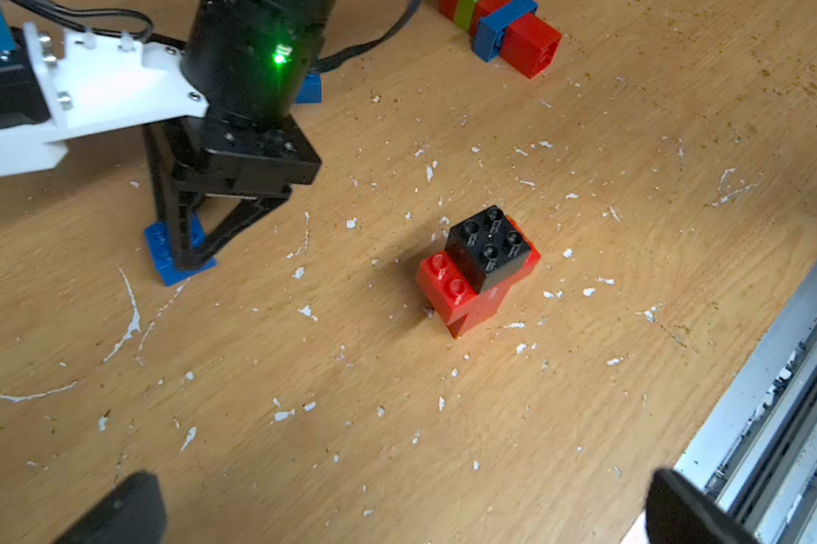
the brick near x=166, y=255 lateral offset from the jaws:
131 millimetres left
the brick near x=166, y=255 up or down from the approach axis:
down
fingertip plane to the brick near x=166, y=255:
186 millimetres
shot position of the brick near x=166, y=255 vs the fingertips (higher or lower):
higher
